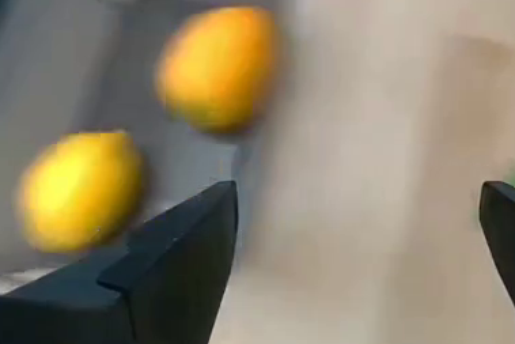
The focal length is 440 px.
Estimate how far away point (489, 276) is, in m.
0.256
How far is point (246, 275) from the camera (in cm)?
25.6
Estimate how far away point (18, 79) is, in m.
0.239
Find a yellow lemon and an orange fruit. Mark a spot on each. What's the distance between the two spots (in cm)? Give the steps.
Yellow lemon: at (82, 191), depth ≈ 22.0 cm
Orange fruit: at (218, 65), depth ≈ 22.7 cm
Gap across the image ≈ 9.2 cm
Depth gap = 22.7 − 22.0 = 0.7 cm
Total distance = √(gap across the image² + depth gap²) = √(9.2² + 0.7²) = 9.2 cm
